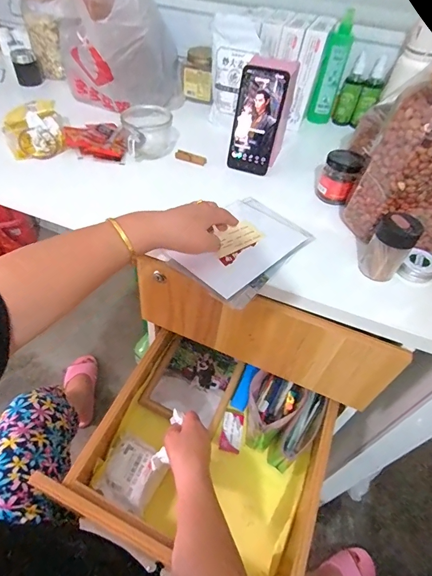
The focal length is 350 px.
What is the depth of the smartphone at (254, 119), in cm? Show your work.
Edge pixels: (268, 66), (245, 172)
True size parallel to the image plane ≈ 18.8 cm
Size in pixels = √((268 - 245)² + (172 - 66)²) = 108 px
Depth = focal length × true size / size in pixels = 350 × 18.8 / 108 = 60.9 cm
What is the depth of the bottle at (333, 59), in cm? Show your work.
Edge pixels: (349, 9), (314, 123)
True size parallel to the image plane ≈ 25.1 cm
Size in pixels = √((349 - 314)² + (123 - 9)²) = 119 px
Depth = focal length × true size / size in pixels = 350 × 25.1 / 119 = 73.8 cm
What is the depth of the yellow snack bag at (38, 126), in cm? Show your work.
Edge pixels: (1, 126), (64, 126)
True size parallel to the image plane ≈ 11.9 cm
Size in pixels = 64 - 1 = 63 px
Depth = focal length × true size / size in pixels = 350 × 11.9 / 63 = 66.1 cm
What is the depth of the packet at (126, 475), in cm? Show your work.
Edge pixels: (147, 444), (112, 503)
True size parallel to the image plane ≈ 11.3 cm
Size in pixels = √((147 - 112)² + (503 - 444)²) = 69 px
Depth = focal length × true size / size in pixels = 350 × 11.3 / 69 = 57.3 cm
